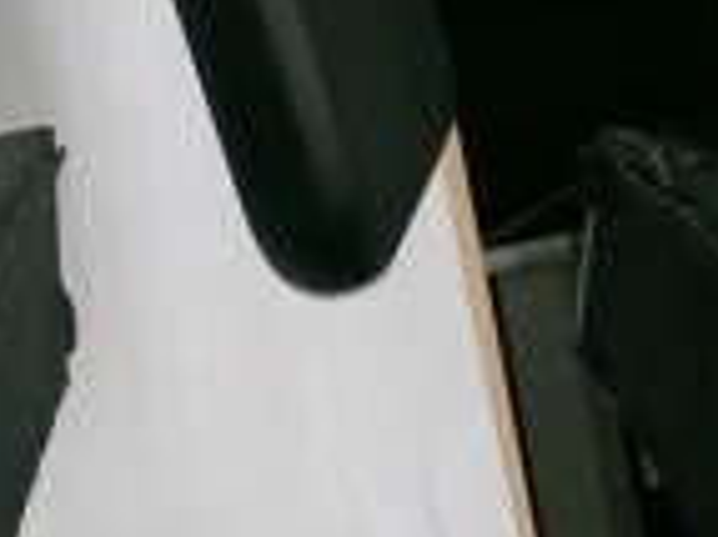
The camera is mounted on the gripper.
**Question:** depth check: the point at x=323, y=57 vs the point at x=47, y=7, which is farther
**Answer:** The point at x=47, y=7

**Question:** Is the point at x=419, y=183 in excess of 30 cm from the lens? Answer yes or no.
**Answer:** No

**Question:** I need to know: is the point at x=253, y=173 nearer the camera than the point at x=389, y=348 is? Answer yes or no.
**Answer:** Yes

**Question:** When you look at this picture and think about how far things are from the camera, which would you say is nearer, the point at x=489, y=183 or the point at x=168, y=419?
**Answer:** The point at x=168, y=419

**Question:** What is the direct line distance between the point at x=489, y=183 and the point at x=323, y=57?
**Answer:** Approximately 192.4 cm

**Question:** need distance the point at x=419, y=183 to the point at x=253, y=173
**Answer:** Approximately 3.0 cm

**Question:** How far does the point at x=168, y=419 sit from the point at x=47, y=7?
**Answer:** Approximately 10.4 cm

